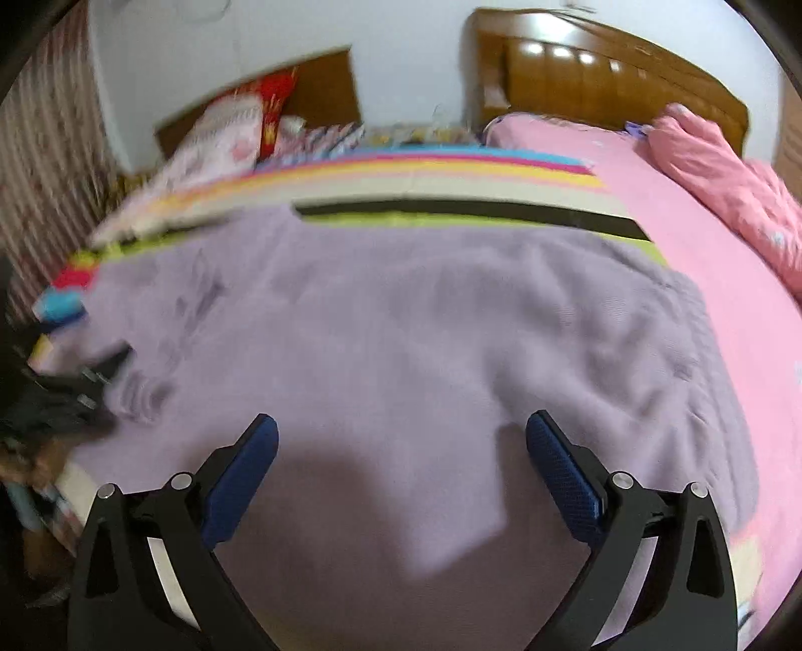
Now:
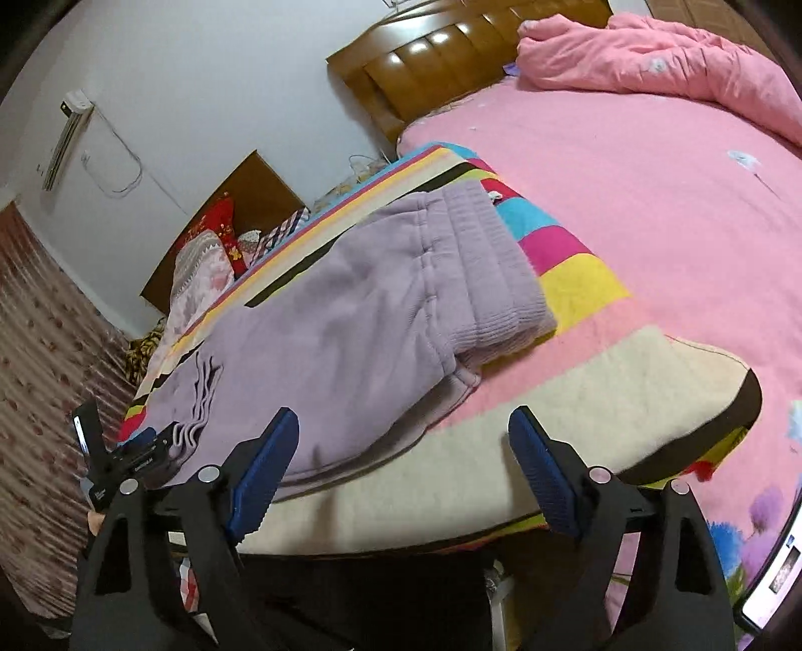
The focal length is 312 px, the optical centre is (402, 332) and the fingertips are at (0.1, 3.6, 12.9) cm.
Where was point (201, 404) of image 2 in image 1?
[178, 340]
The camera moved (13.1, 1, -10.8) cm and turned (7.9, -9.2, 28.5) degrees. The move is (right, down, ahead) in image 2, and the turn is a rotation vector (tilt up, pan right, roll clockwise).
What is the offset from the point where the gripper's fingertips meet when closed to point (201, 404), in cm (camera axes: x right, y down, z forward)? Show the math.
In image 1: (178, 340)
Lens distortion: too large to triangulate
Estimated depth: about 27.8 cm
Right of the camera: about -21.7 cm
Down from the camera: about 7.8 cm
Offset = (right, down, depth) - fingertips = (-21.7, 7.8, 27.8) - (0.1, 3.6, 12.9) = (-21.8, 4.2, 14.9) cm
Would the fingertips close on that exact spot? no
